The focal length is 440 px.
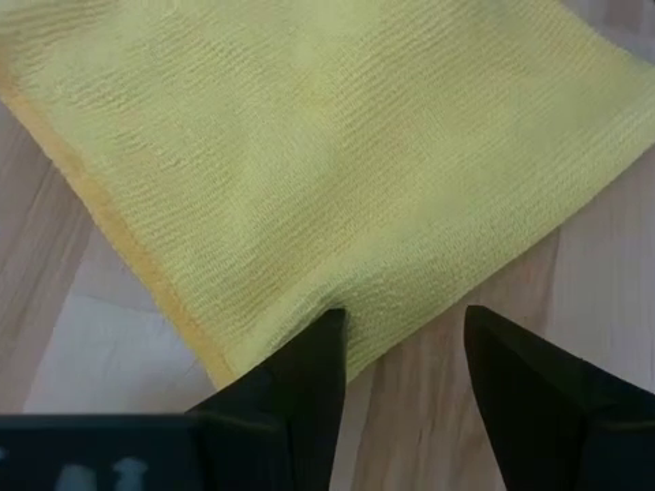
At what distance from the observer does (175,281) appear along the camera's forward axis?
113mm

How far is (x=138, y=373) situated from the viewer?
0.394ft

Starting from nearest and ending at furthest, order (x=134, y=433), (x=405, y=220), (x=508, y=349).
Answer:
(x=134, y=433) < (x=508, y=349) < (x=405, y=220)

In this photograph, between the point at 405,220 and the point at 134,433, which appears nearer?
the point at 134,433

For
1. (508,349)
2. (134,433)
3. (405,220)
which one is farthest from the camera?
(405,220)

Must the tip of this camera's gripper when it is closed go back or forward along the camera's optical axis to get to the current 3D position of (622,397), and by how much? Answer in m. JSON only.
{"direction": "back", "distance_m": 0.050}

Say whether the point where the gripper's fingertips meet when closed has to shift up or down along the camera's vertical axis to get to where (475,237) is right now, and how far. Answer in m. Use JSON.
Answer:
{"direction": "up", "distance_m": 0.022}

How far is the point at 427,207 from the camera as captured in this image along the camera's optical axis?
116mm

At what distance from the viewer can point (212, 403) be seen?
6.4cm

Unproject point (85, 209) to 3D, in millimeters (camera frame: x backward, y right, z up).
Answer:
(-130, -68, 10)

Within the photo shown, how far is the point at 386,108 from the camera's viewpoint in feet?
0.398

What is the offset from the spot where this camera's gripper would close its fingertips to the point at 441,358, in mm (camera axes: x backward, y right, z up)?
(-13, 13, -11)

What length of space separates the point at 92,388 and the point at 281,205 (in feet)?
0.226

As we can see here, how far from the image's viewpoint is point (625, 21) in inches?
5.81

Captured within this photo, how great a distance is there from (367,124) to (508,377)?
0.075 m

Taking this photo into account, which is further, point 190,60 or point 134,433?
point 190,60

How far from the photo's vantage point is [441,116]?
12.3 centimetres

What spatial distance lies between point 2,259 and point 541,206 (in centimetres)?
14.9

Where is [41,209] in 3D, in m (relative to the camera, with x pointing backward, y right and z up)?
(-0.130, -0.080, 0.010)

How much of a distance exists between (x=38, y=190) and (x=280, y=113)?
72mm

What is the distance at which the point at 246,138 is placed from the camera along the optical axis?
12.2cm

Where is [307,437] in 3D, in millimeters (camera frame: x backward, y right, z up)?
(-66, -3, -29)

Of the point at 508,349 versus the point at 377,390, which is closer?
the point at 508,349

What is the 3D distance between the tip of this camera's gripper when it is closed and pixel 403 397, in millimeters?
24

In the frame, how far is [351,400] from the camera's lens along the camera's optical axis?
4.66 inches

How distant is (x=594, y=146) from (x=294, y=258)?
92 mm

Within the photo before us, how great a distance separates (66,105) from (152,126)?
2.3 cm
